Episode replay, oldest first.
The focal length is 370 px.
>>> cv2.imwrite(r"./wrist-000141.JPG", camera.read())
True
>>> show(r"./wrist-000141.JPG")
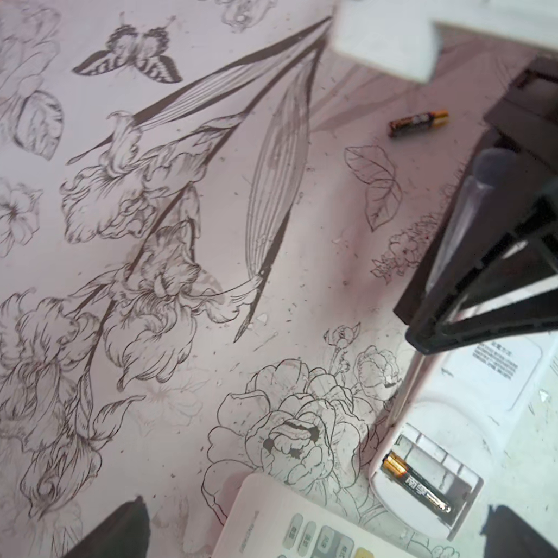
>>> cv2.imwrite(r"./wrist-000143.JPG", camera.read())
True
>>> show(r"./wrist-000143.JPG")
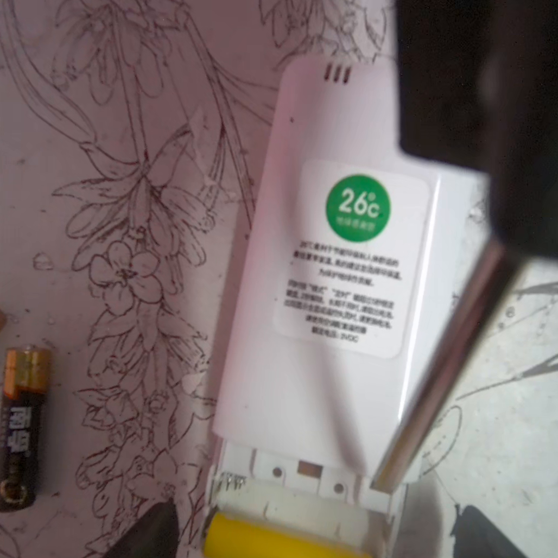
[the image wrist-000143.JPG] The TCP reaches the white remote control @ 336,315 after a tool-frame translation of 1 centimeter to the right, 5 centimeters up and 2 centimeters forward.
